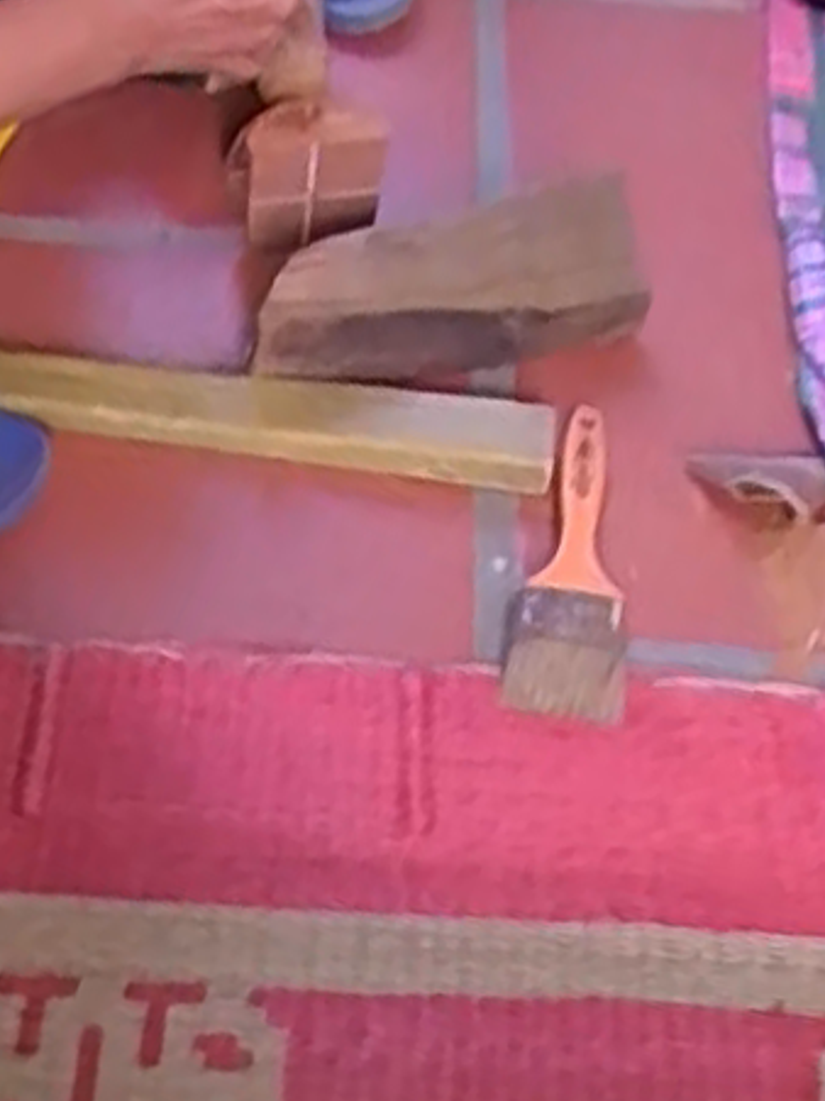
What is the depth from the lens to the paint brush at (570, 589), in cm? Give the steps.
Opposite edges: (590, 406), (560, 717)
Real span parallel to the image plane ≈ 13.8 cm
Apparent span = √((590 - 560)² + (717 - 406)²) = 312 px
Focal length ≈ 1560 px
Depth = focal length · real span / apparent span = 1560 · 13.8 / 312 = 69.0 cm
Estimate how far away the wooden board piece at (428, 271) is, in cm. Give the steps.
Opposite edges: (255, 342), (638, 251)
Real span parallel to the image plane ≈ 18.7 cm
Apparent span = √((638 - 255)² + (342 - 251)²) = 394 px
Depth = focal length · real span / apparent span = 1560 · 18.7 / 394 = 74.0 cm
